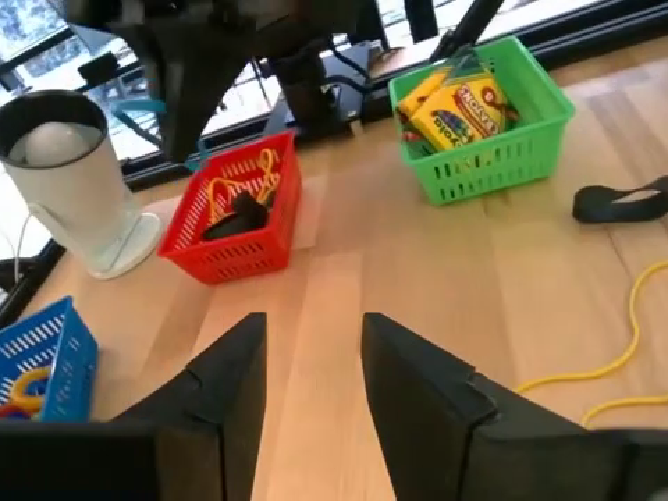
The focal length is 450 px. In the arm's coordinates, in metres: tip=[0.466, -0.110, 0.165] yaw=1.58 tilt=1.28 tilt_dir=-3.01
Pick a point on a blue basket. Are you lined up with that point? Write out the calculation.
Blue basket: pixel (70, 343)
Going straight down, the gripper lands: below the picture
Error right in the picture: about -0.247 m
Error up in the picture: about 0.177 m
Picture right, in the arm's axes = (cos(yaw), sin(yaw)) = (cos(1.58), sin(1.58)) = (-0.009, 1.000)
Picture up, in the arm's axes = (-sin(yaw), cos(yaw)) = (-1.000, -0.009)
Move = error right * picture right + error up * picture up = -0.247 * (-0.009, 1.000) + 0.177 * (-1.000, -0.009) = (-0.175, -0.249) m
Target = tip + move = (0.466, -0.110) + (-0.175, -0.249) = (0.291, -0.359) m
Length of the move = sqrt((-0.175)^2 + (-0.249)^2) = 0.304 m
Lined up (within 0.02 m)? 0.304 >= 0.02, so no
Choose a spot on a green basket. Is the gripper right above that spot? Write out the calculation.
Green basket: pixel (510, 159)
Going straight down, the gripper lands: below the picture
Error right in the picture: about 0.125 m
Error up in the picture: about 0.226 m
Picture right, in the arm's axes = (cos(yaw), sin(yaw)) = (cos(1.58), sin(1.58)) = (-0.009, 1.000)
Picture up, in the arm's axes = (-sin(yaw), cos(yaw)) = (-1.000, -0.009)
Move = error right * picture right + error up * picture up = 0.125 * (-0.009, 1.000) + 0.226 * (-1.000, -0.009) = (-0.227, 0.123) m
Target = tip + move = (0.466, -0.110) + (-0.227, 0.123) = (0.239, 0.013) m
Length of the move = sqrt((-0.227)^2 + 0.123^2) = 0.258 m
Lined up (within 0.02 m)? 0.258 >= 0.02, so no
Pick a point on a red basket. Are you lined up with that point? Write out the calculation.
Red basket: pixel (247, 255)
Going straight down, the gripper lands: below the picture
Error right in the picture: about -0.089 m
Error up in the picture: about 0.227 m
Picture right, in the arm's axes = (cos(yaw), sin(yaw)) = (cos(1.58), sin(1.58)) = (-0.009, 1.000)
Picture up, in the arm's axes = (-sin(yaw), cos(yaw)) = (-1.000, -0.009)
Move = error right * picture right + error up * picture up = -0.089 * (-0.009, 1.000) + 0.227 * (-1.000, -0.009) = (-0.226, -0.091) m
Target = tip + move = (0.466, -0.110) + (-0.226, -0.091) = (0.240, -0.201) m
Length of the move = sqrt((-0.226)^2 + (-0.091)^2) = 0.244 m
Lined up (within 0.02 m)? 0.244 >= 0.02, so no
